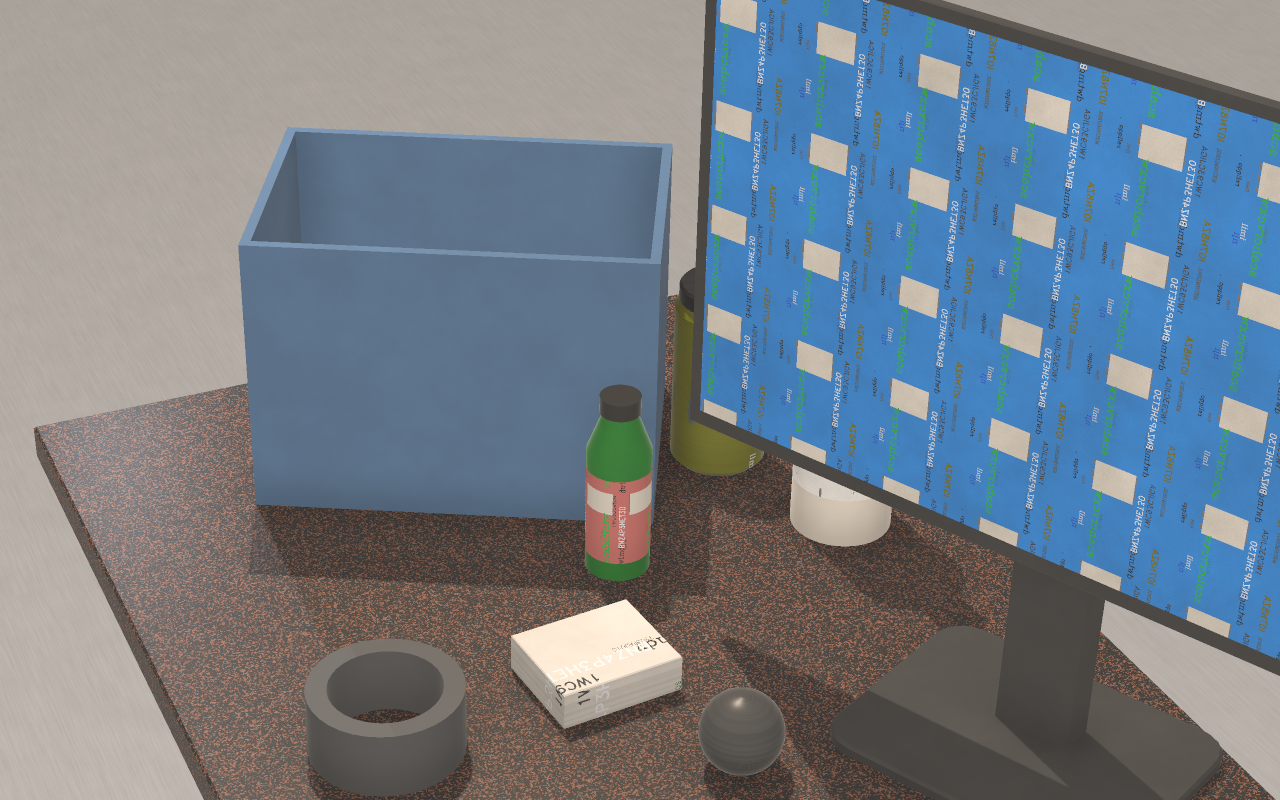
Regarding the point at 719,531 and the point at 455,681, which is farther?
the point at 719,531

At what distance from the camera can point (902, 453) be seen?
1.606m

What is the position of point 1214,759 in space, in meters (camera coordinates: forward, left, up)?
(1.625, -0.376, -0.235)

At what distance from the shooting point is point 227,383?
350.8cm

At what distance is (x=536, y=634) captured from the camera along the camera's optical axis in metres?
1.695

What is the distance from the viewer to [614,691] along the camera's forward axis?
65.33 inches

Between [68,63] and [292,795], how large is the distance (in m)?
3.096

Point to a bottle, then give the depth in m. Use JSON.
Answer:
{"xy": [618, 488], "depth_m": 1.759}

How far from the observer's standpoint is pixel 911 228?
1.528m

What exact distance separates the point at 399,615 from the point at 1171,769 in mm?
542

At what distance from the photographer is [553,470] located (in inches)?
72.65

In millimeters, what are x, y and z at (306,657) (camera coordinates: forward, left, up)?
(1714, 230, -178)

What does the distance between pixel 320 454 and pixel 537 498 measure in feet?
0.540

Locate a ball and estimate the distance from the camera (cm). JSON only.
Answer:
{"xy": [741, 731], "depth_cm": 158.2}

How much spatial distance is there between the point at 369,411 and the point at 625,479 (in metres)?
0.207

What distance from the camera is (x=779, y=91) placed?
155.2cm

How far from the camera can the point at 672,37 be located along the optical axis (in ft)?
15.156

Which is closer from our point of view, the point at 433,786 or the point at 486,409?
the point at 433,786

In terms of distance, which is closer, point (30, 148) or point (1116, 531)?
point (1116, 531)
